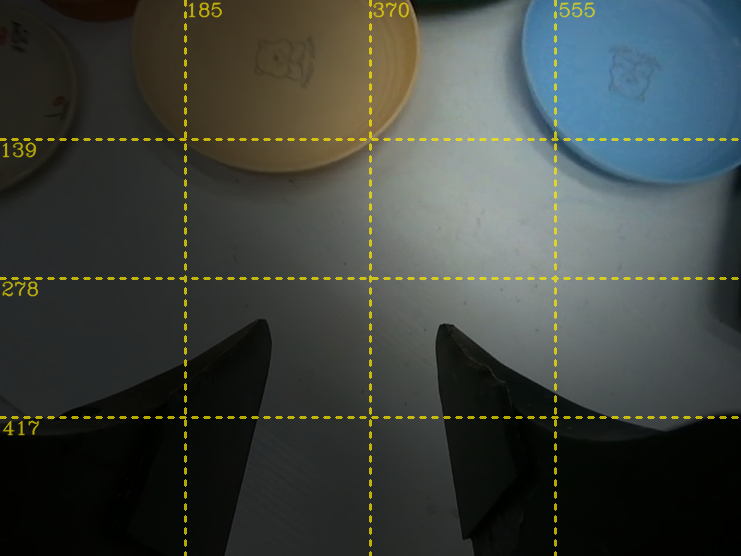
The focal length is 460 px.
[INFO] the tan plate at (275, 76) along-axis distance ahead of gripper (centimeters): 25.2
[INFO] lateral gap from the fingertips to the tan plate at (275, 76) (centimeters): 6.7 to the left
